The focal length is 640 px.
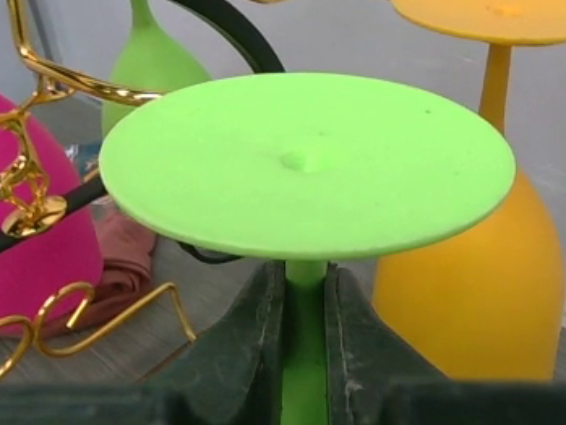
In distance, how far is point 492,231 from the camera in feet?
0.729

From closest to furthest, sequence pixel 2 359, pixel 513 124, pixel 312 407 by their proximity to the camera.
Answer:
pixel 312 407 < pixel 513 124 < pixel 2 359

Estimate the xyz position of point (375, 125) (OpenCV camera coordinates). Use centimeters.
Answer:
(1.9, -1.8, 12.9)

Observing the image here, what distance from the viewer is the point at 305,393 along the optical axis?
0.121 metres

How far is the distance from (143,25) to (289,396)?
28.1 cm

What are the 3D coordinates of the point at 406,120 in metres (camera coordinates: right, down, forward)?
(0.026, -0.019, 0.131)

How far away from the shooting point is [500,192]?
103mm

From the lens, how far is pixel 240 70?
1.872 ft

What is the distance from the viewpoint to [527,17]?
183 mm

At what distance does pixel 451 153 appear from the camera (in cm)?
11.7

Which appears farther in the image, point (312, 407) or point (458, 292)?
point (458, 292)

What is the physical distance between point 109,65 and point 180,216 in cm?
67.4

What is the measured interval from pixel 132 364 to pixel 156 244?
0.404ft

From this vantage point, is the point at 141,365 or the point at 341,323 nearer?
the point at 341,323

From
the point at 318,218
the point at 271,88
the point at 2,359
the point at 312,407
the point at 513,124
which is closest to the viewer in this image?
the point at 318,218

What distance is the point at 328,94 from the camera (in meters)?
0.143

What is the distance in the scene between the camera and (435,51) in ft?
1.390

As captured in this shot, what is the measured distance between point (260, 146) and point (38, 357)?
1.235 ft

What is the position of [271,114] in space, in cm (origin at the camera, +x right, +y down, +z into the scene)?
(-0.2, -2.0, 13.3)

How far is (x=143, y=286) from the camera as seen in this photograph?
477mm

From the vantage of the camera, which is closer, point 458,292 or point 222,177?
point 222,177

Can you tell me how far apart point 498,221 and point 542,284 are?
0.031 meters

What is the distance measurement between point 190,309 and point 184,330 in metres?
0.021
